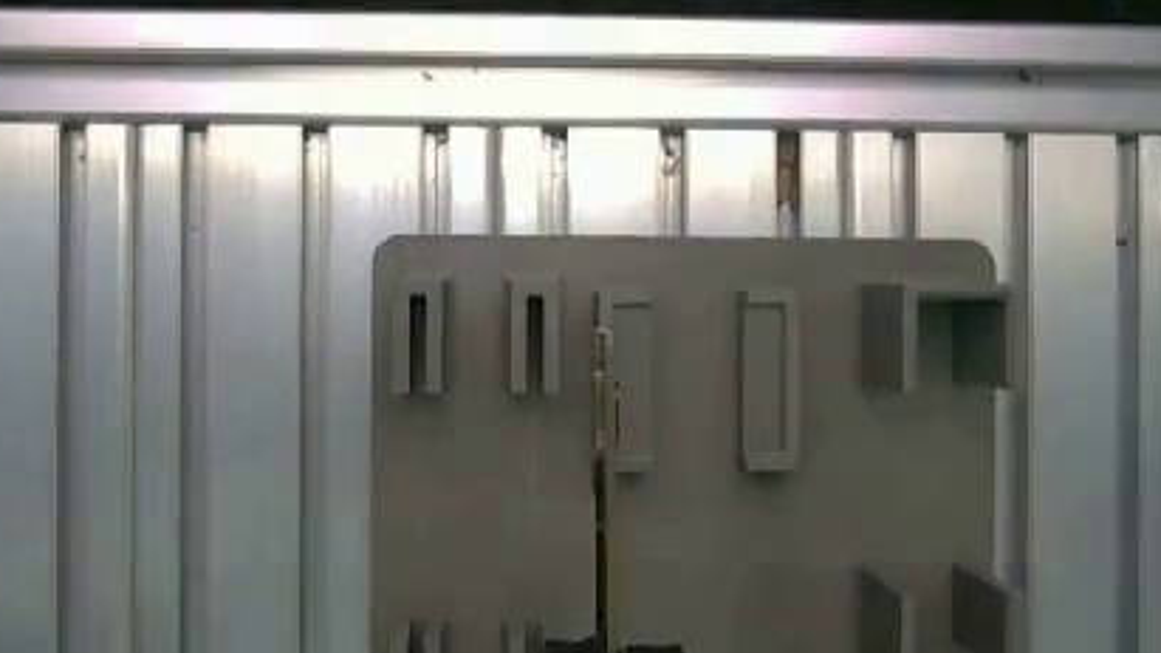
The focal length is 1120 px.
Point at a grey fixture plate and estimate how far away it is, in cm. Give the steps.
Location: (766, 487)
Edge pixels: (374, 505), (993, 511)
Size in the image = √((993 − 374)² + (511 − 505)²) = 619 px
True size ≈ 20.6 cm
Depth = focal length × true size / size in the image = 1120 × 20.6 / 619 = 37.3 cm
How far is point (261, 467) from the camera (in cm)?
37.0
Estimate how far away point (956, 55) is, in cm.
38.3
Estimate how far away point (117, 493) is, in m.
0.368
